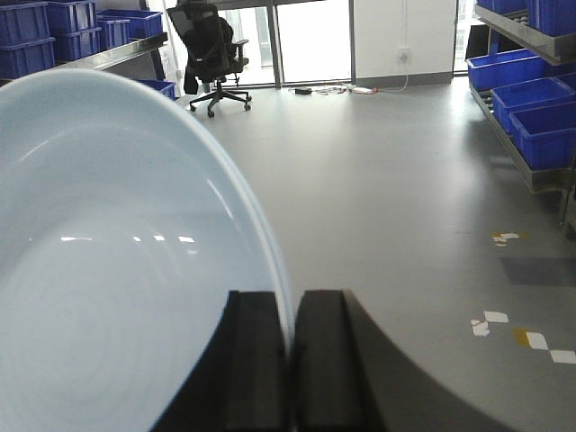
Between the spot at pixel <446, 355> and the spot at pixel <310, 229>, how far is it in meters? -> 0.91 metres
which one closer to camera, the spot at pixel <516, 334> or the pale blue-white plate seen at <117, 269>? -> the pale blue-white plate seen at <117, 269>
Okay, the spot at pixel <303, 327> versus the spot at pixel <429, 283>: which one's closer to the camera? -> the spot at pixel <303, 327>
I'd like to know which is nearer the camera: the spot at pixel <310, 229> or the spot at pixel <553, 351>. -> the spot at pixel <553, 351>
Estimate the distance between the camera and the spot at pixel <12, 381>. (Unit: meters) -> 0.17 metres
Tell me how far into the scene the spot at pixel <446, 355> sits, measured from the camera. (Unit: meters) -> 1.36 metres
Next, the distance between the pale blue-white plate seen at <117, 269> and the spot at pixel <429, 283>. (Unit: meters) -> 1.63 metres
